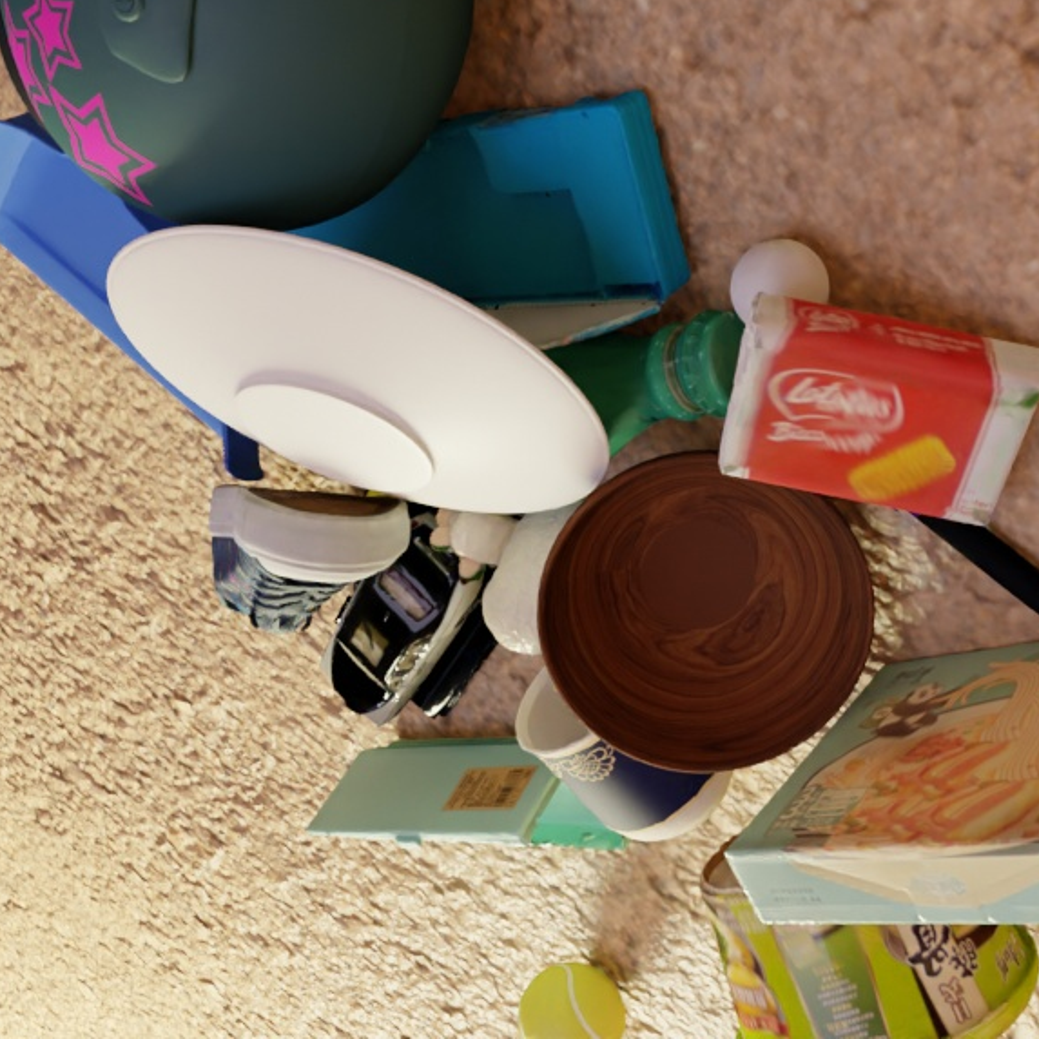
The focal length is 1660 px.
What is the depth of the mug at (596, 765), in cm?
83.9
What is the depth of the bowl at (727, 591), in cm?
75.5
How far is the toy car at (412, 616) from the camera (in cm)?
91.5
